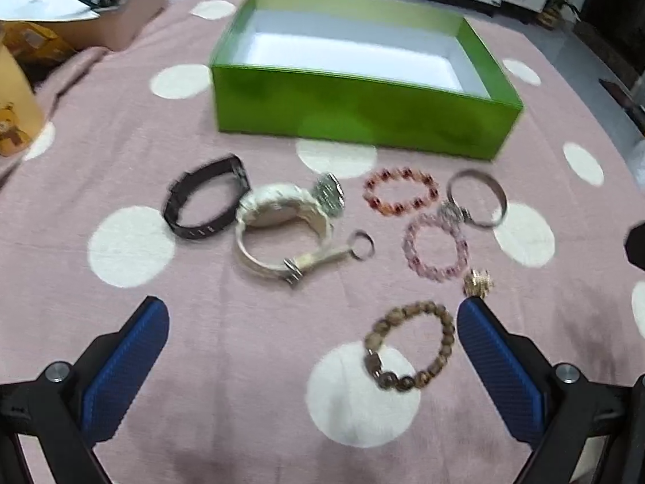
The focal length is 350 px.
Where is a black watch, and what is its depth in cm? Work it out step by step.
Location: (179, 192)
Opposite edges: (163, 218), (249, 183)
Span in the image = sqrt((249 - 163)**2 + (218 - 183)**2) = 93 px
Real span ~ 6.7 cm
Distance from the camera = focal length * real span / span in the image = 350 * 6.7 / 93 = 25.2 cm
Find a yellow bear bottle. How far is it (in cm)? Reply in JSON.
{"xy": [23, 114], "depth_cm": 26.7}
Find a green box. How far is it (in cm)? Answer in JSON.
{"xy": [405, 84], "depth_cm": 26.3}
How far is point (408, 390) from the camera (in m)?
0.193
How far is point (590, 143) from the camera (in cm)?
38.3
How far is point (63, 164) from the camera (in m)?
0.273
